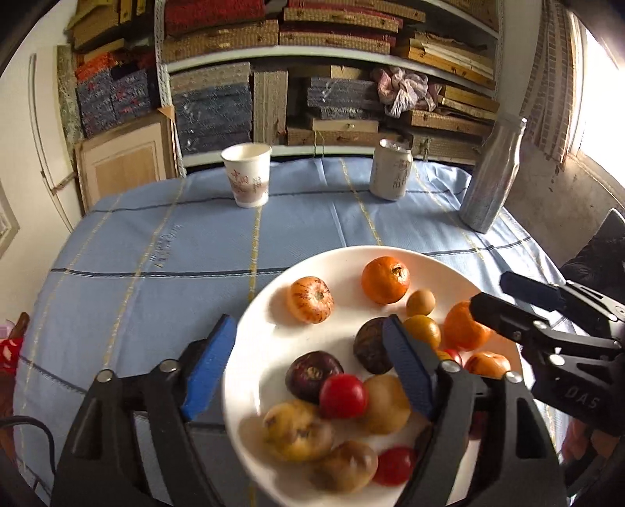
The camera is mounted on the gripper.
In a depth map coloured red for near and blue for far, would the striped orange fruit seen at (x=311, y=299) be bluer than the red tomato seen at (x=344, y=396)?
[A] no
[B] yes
[B]
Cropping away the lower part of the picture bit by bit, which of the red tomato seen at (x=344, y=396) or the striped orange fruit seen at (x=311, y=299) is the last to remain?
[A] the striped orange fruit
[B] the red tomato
[A]
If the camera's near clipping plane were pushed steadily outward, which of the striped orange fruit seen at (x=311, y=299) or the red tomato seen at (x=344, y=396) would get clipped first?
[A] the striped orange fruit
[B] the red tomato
[B]
